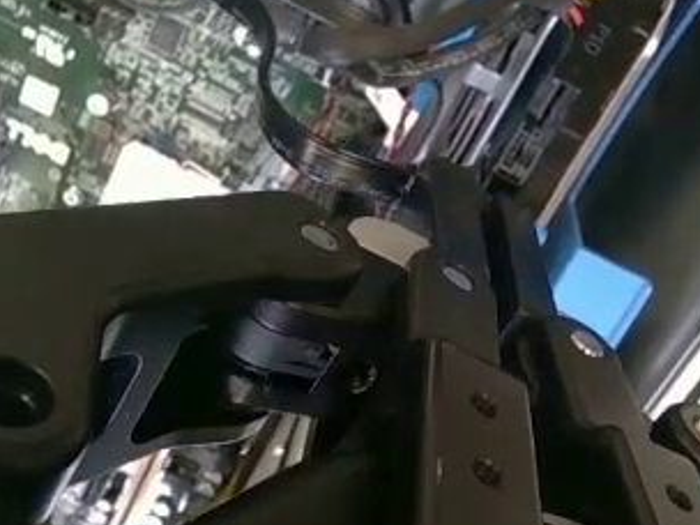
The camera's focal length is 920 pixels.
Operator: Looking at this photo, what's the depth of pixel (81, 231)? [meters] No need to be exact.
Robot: Pixel (81, 231) is at a depth of 0.10 m.
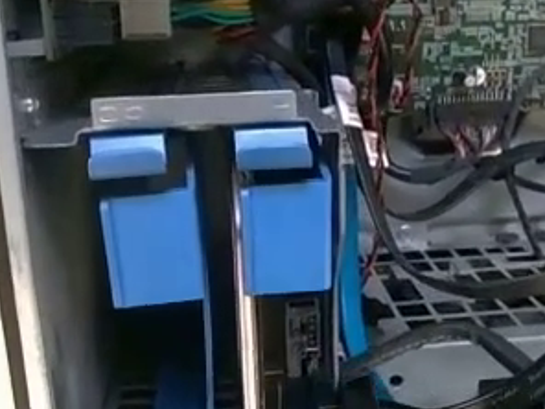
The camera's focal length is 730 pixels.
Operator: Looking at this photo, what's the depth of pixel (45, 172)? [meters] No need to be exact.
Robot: Pixel (45, 172) is at a depth of 0.16 m.
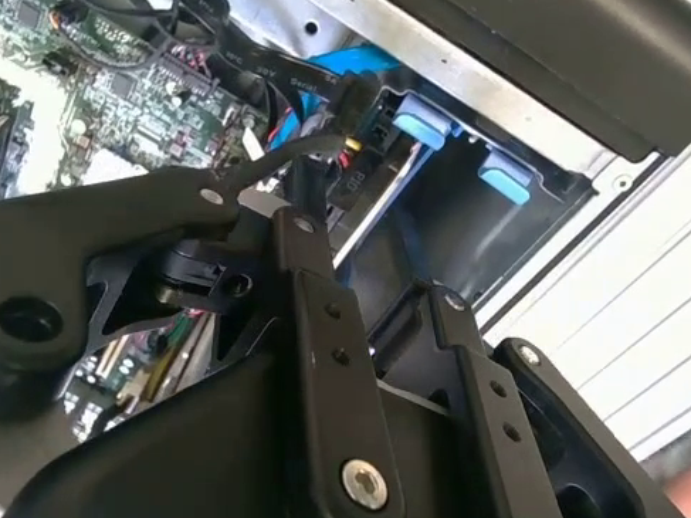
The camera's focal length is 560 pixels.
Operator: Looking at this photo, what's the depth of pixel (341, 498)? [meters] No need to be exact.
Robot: Pixel (341, 498) is at a depth of 0.06 m.
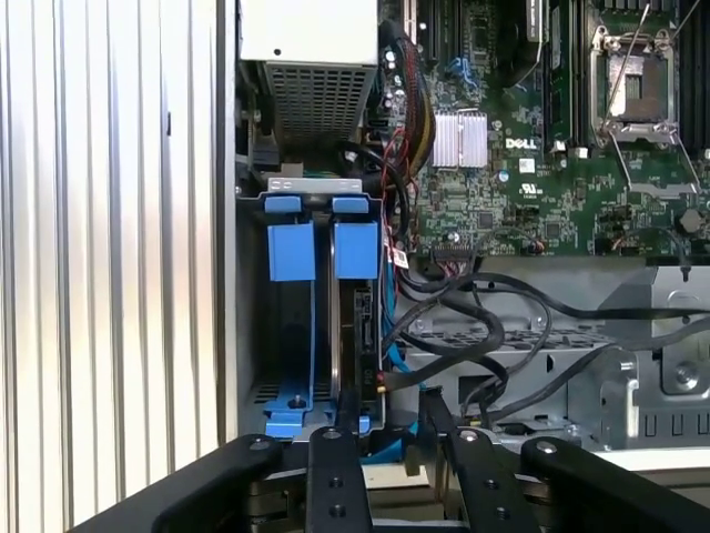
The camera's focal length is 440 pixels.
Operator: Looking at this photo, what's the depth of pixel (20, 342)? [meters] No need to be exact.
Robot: Pixel (20, 342) is at a depth of 0.33 m.
